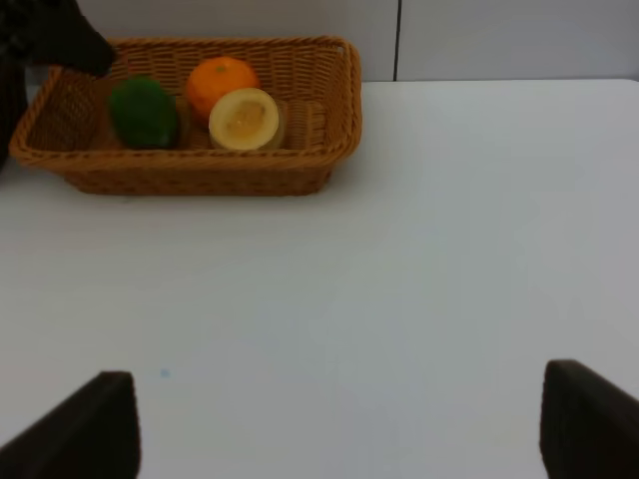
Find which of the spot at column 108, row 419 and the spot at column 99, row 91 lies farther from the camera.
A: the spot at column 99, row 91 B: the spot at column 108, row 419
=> A
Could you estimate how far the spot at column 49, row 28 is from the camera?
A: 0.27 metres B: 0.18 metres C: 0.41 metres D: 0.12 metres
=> C
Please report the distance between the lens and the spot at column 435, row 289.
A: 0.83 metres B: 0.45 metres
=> B
